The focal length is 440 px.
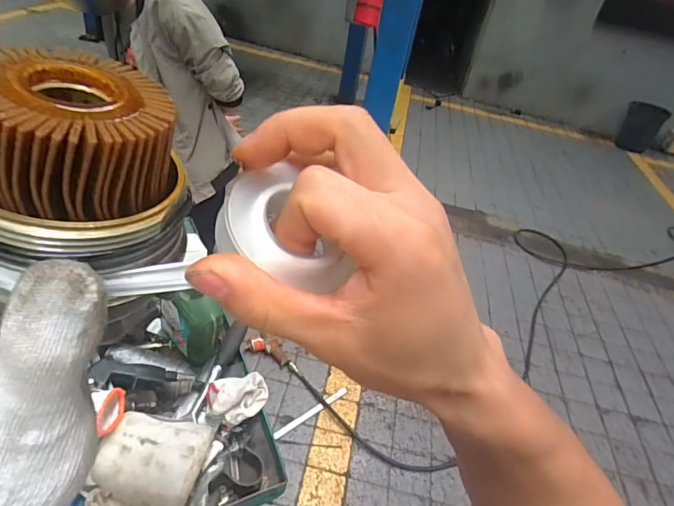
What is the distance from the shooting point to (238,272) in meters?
0.17

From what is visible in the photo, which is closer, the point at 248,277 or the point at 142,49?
the point at 248,277

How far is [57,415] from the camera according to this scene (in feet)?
0.53

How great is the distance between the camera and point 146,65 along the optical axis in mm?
1229

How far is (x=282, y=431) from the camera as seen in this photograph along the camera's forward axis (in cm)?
165.2

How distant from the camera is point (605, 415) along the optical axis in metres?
1.93

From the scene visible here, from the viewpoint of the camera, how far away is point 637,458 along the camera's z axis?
184.0 cm

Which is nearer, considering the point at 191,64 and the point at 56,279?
the point at 56,279

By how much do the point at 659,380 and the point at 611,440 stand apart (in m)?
0.64

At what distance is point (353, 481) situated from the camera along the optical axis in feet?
5.22

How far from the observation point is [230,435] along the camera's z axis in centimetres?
69.6

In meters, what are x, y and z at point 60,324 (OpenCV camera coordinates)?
(-0.092, 0.024, 0.146)

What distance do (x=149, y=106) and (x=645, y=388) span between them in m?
2.67

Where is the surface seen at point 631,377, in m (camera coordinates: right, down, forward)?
(1.477, 0.626, 2.196)

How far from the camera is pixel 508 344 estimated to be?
229.6 cm

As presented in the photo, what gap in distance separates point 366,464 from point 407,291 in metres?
1.66

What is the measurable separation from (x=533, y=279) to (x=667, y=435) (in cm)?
103.0

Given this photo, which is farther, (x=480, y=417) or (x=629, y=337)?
(x=629, y=337)

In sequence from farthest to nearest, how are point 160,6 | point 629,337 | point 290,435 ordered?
point 629,337 > point 290,435 > point 160,6

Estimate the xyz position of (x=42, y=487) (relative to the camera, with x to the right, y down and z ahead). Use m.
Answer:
(-0.112, 0.090, 0.167)

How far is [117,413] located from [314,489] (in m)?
1.13

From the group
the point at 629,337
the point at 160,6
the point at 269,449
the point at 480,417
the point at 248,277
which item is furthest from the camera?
the point at 629,337

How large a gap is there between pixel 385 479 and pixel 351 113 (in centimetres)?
168.7
